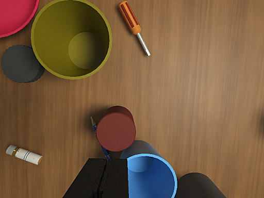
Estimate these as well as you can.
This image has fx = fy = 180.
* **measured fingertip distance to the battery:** 8.8 in.
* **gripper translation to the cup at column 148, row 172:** Right: 1.7 in, down: 3.5 in, forward: 6.6 in.
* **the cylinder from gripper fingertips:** 4.5 in.
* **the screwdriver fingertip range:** 8.4 in.
